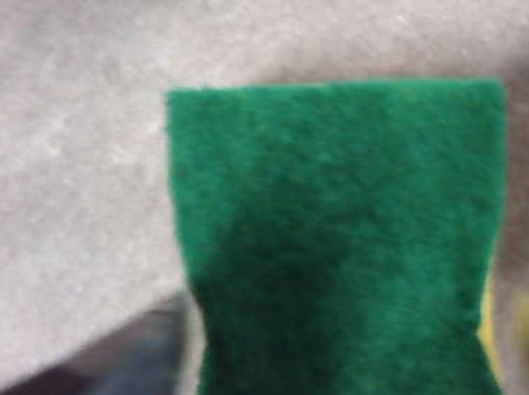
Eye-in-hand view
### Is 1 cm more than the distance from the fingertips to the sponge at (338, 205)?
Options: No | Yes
No

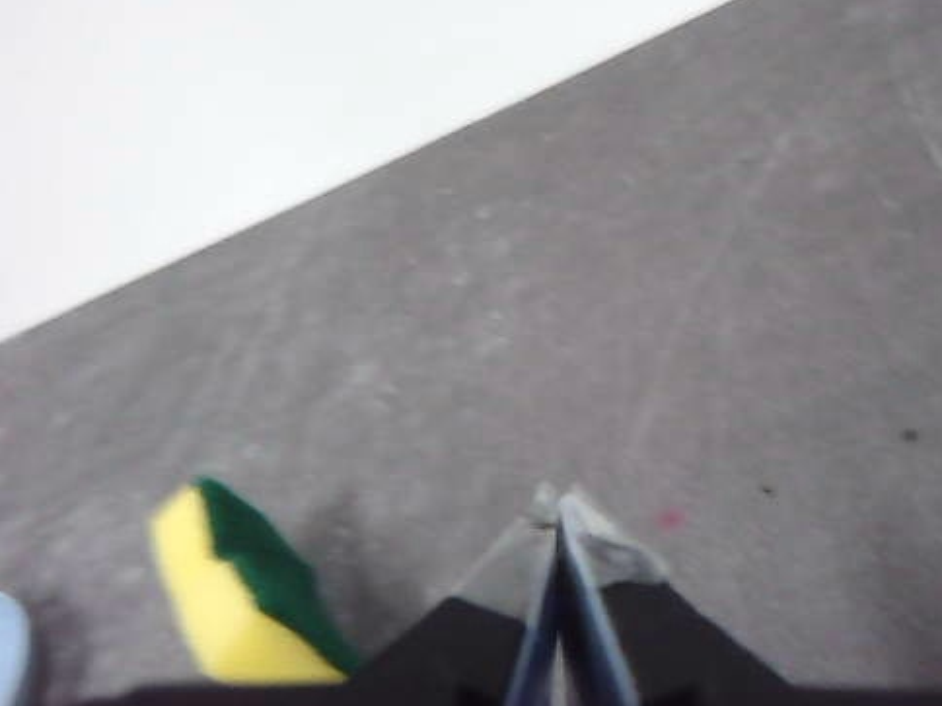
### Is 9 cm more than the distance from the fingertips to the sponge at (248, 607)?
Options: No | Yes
No

